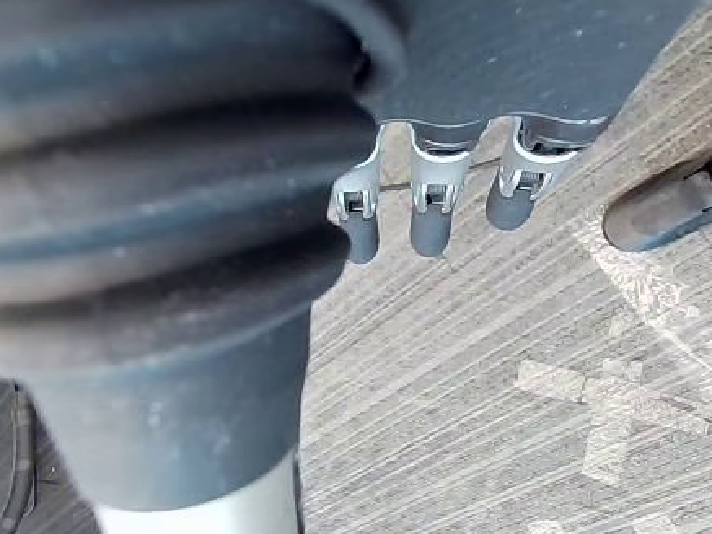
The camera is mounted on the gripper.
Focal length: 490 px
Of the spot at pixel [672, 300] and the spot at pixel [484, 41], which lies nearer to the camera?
the spot at pixel [484, 41]
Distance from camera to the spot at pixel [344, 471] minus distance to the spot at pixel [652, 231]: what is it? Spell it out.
twenty-one centimetres
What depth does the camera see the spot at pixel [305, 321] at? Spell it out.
six centimetres
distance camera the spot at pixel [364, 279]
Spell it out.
seventy centimetres
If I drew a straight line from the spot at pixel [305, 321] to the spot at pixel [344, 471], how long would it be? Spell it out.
seventy-eight centimetres
